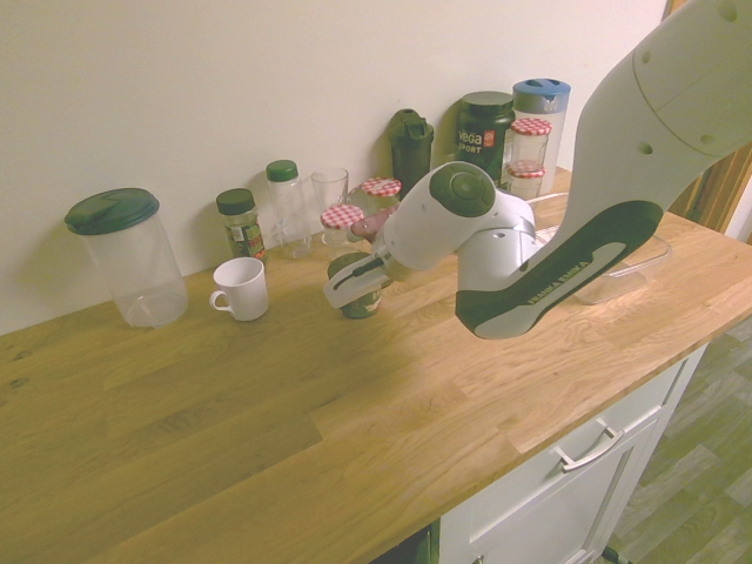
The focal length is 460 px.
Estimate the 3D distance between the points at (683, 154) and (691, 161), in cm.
0.8
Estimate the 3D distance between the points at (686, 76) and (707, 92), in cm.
1.5
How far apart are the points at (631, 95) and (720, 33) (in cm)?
5.5
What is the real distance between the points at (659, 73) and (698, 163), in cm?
6.4
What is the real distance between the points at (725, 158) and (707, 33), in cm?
7.7
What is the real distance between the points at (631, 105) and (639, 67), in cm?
2.3
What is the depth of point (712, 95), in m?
0.268
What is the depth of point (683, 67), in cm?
27.4
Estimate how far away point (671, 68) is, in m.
0.280
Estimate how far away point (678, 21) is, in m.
0.280
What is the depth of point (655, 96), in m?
0.290
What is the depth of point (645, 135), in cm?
30.3
